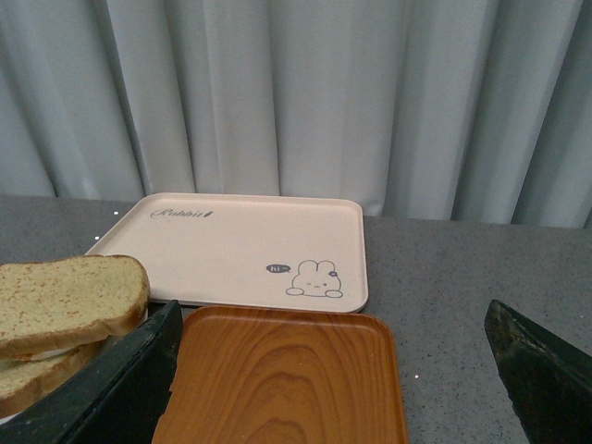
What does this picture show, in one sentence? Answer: It shows slices of bread beside a brown wood-grain tray and a pale pink rabbit-themed board or tray on a grey surface, with a curtain behind.
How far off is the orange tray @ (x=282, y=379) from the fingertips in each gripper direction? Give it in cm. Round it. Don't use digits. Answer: left: two centimetres, then down: twenty-three centimetres, then forward: fifteen centimetres
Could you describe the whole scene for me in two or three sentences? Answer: A pale pink board or tray with a cartoon rabbit on it and a brown wood-grain tray sit on a dark grey speckled surface, with slices of bread stacked at the left. Light grey curtains hang behind them. Dark gripper fingers reach in from both sides.
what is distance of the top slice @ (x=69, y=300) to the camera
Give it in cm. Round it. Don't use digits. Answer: thirty-three centimetres
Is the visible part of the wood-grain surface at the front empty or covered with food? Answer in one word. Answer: Empty
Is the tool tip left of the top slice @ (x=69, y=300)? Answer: no
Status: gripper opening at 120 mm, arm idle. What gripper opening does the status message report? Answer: 120 mm
